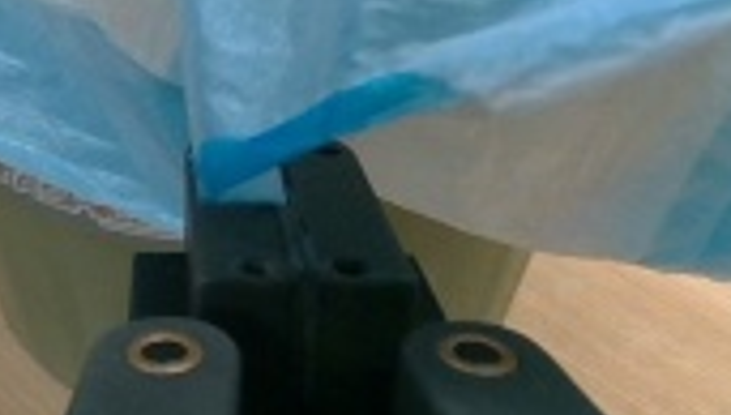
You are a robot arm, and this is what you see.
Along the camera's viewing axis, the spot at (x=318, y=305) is 7.8 cm out.
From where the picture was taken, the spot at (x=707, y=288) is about 29.3 cm away.
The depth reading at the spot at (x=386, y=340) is 8.0 cm.
